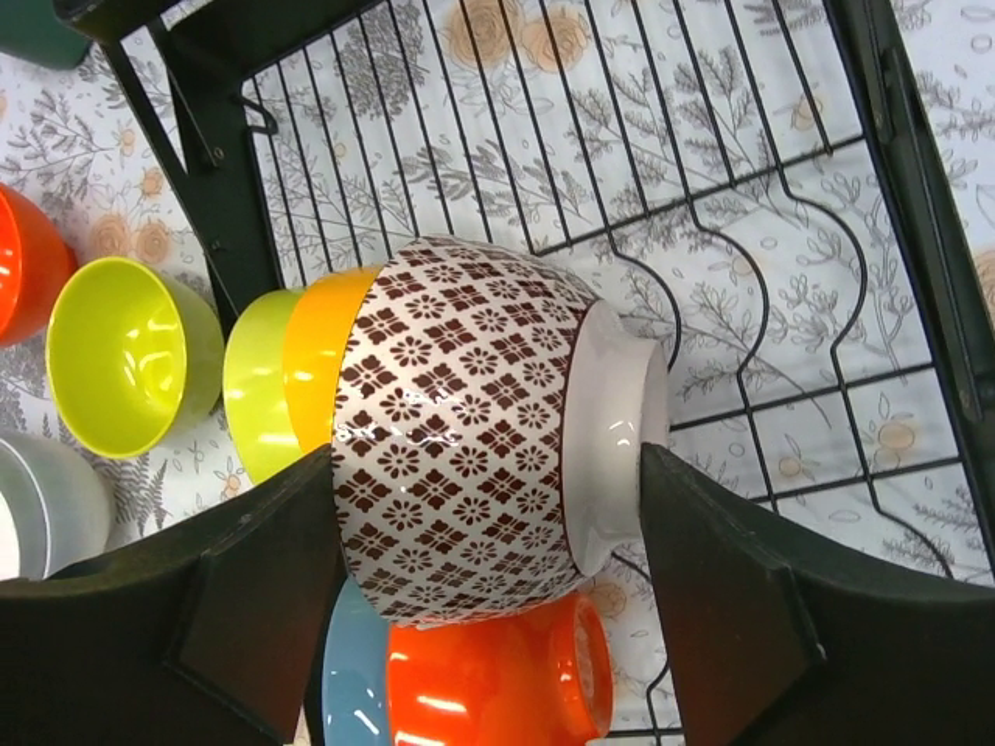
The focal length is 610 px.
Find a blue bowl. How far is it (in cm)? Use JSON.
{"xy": [353, 675], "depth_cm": 21.3}
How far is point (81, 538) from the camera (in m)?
0.365
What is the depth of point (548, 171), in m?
0.295
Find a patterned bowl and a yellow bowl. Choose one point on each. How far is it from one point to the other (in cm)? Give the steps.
Patterned bowl: at (488, 474), depth ≈ 13.1 cm
Yellow bowl: at (132, 345), depth ≈ 38.4 cm
Gap across the image ≈ 23.3 cm
Depth gap = 38.4 - 13.1 = 25.3 cm
Distance = √(gap across the image² + depth gap²) = √(23.3² + 25.3²) = 34.4 cm
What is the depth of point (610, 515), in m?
0.144
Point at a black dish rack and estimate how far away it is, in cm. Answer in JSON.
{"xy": [251, 62], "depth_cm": 32.6}
